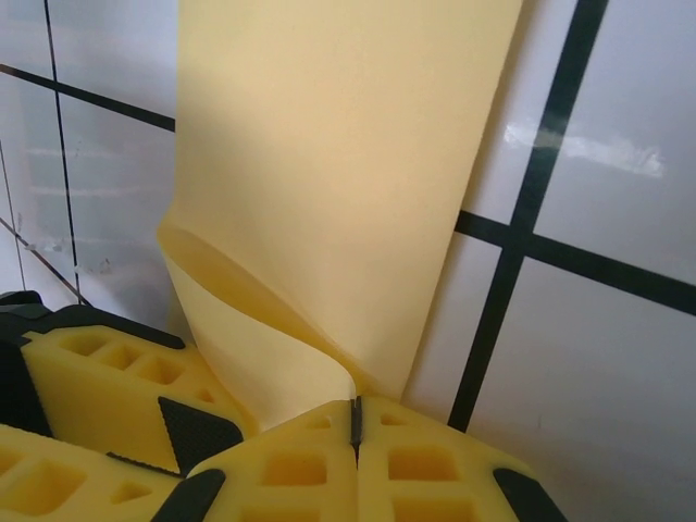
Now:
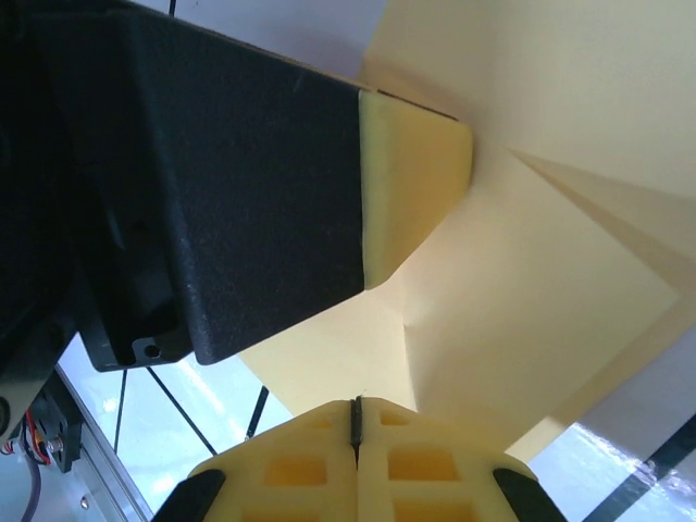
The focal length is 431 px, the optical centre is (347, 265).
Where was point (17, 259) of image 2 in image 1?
out of view
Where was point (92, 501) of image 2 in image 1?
out of view
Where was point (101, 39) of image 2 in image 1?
out of view
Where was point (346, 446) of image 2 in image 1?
on the gripper
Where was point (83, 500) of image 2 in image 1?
out of view
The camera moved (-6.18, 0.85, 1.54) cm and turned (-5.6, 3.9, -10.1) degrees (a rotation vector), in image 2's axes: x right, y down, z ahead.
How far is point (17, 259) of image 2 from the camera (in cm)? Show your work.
Match in image 1: out of view, so can't triangulate
Depth by eye ≈ 6.1 cm
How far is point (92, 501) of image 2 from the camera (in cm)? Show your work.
Match in image 1: out of view, so can't triangulate
Depth by eye ≈ 32.3 cm
